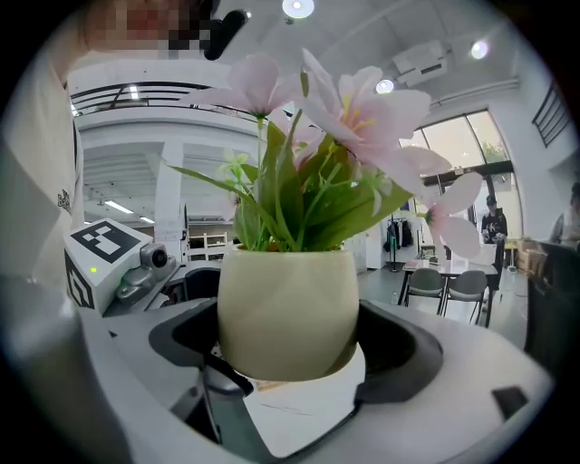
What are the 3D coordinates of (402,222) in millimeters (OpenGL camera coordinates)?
(3550, 343, -3491)

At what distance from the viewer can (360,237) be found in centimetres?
444.7

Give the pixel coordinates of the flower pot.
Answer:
(288,311)

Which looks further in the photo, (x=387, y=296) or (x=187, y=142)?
(x=387, y=296)

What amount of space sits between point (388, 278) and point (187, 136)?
15.578ft

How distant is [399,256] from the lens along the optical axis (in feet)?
11.85

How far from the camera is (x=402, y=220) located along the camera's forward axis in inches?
137.67

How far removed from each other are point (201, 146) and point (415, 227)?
5.34 meters

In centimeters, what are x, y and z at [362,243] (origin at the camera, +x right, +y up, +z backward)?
(255.8, -34.1, -438.0)

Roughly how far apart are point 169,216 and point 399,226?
5183mm

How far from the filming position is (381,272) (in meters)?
3.53

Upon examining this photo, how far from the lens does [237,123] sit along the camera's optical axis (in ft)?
4.83

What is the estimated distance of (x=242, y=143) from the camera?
1.60m

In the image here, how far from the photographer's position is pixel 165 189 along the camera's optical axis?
107.4cm

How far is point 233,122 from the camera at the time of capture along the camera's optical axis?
143.5 cm

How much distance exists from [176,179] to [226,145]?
754 millimetres
